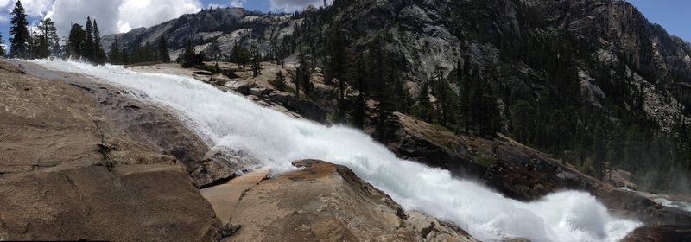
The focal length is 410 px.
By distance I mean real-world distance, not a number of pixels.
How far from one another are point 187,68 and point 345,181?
51833 millimetres

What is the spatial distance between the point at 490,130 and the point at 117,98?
64.8 meters

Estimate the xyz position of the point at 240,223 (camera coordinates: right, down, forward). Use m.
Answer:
(-2.96, 2.89, 11.59)

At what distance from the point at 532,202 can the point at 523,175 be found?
491cm

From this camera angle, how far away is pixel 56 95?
1606 cm

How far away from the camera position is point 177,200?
10.6 metres

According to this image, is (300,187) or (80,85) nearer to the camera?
(300,187)

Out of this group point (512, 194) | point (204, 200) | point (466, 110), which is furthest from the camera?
point (466, 110)

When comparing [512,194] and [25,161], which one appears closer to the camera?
[25,161]

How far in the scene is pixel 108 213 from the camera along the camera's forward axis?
8883mm

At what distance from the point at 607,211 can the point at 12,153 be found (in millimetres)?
50172

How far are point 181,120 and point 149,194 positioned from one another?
10640 mm

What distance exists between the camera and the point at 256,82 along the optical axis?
52375mm

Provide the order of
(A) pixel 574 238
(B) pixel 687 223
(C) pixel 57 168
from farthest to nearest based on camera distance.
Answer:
(B) pixel 687 223 → (A) pixel 574 238 → (C) pixel 57 168

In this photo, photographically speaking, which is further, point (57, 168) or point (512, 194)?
point (512, 194)

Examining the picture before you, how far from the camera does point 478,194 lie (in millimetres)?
34344

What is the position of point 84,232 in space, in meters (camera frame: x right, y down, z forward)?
(-5.19, 2.22, 8.15)

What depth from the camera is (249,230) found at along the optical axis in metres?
11.2

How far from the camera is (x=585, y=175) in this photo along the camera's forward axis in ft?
200

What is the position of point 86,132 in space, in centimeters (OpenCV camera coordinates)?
(-856, 39, 1359)

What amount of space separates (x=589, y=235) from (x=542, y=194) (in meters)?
17.2

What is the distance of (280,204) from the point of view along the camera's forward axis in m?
12.8

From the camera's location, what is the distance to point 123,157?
39.1 ft
